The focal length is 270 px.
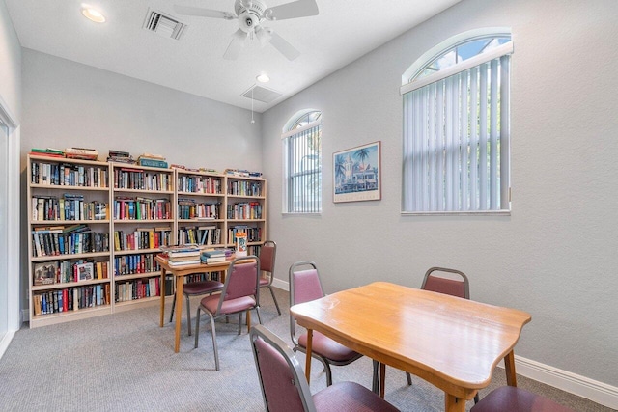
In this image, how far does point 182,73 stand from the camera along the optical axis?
3.69 meters

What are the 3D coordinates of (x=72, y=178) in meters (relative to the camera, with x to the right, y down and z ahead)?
(-2.78, -0.33, 3.21)

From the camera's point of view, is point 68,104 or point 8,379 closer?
point 8,379

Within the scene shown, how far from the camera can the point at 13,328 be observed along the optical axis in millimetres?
2770

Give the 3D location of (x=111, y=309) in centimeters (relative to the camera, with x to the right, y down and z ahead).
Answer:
(-243, 127, 335)

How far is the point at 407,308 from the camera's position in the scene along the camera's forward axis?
1473 millimetres

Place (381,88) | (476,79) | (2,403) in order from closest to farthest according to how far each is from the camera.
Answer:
(2,403) → (476,79) → (381,88)

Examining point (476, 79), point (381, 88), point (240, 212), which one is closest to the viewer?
point (476, 79)

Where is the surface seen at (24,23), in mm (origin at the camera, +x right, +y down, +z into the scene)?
(-2841, -1824, 2727)

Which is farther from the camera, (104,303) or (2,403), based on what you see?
(104,303)

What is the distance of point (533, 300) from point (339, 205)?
2.15 meters

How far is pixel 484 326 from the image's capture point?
1227 mm

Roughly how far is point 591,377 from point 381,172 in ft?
7.33

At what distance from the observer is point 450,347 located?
1030 mm

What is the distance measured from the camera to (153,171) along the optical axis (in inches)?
149

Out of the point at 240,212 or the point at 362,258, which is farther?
the point at 240,212

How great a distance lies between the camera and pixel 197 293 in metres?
2.72

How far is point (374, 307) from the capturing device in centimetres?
148

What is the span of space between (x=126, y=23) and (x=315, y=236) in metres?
3.23

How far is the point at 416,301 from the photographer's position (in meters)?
1.59

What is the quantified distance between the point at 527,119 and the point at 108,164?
170 inches

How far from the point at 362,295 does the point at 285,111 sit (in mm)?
3671

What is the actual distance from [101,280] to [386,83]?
4.07 meters
